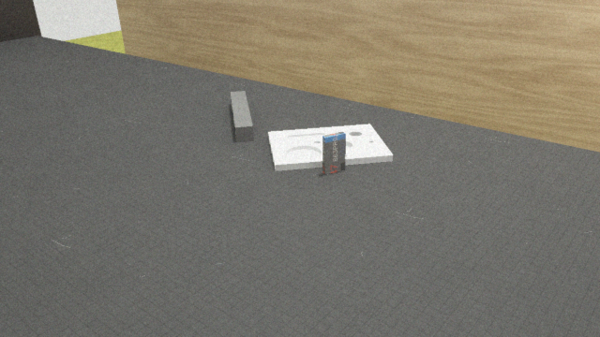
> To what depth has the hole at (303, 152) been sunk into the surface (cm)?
0.6
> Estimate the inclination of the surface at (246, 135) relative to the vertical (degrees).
0
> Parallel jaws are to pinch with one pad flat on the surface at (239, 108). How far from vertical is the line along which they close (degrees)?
0
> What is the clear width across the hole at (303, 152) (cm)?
5.0
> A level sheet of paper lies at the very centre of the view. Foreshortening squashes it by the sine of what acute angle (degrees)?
25
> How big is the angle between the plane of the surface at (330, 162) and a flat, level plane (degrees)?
90
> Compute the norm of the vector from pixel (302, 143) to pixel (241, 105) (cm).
17.0
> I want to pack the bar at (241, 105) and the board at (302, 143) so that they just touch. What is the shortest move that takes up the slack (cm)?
2.2
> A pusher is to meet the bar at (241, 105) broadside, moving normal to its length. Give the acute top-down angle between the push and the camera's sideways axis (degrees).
8
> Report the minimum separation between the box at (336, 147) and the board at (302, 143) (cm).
0.8
